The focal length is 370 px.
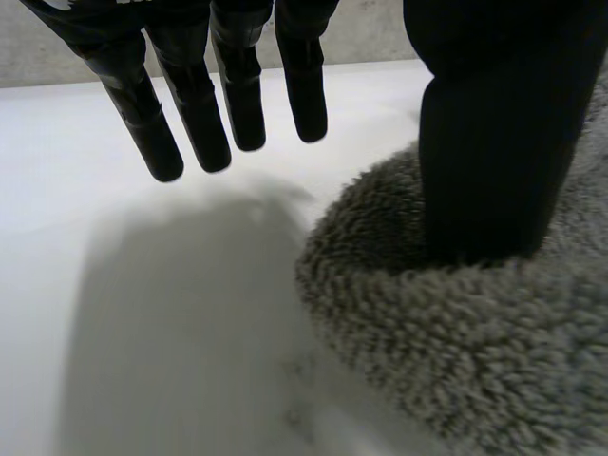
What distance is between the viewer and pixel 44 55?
56.2 centimetres

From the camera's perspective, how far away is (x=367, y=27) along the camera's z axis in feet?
2.47

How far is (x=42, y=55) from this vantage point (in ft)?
1.84

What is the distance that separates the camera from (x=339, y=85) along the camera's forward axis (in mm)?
634

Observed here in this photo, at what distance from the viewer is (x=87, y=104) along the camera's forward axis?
503 millimetres

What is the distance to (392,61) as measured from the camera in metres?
0.80

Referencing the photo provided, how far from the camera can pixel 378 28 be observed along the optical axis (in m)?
0.76
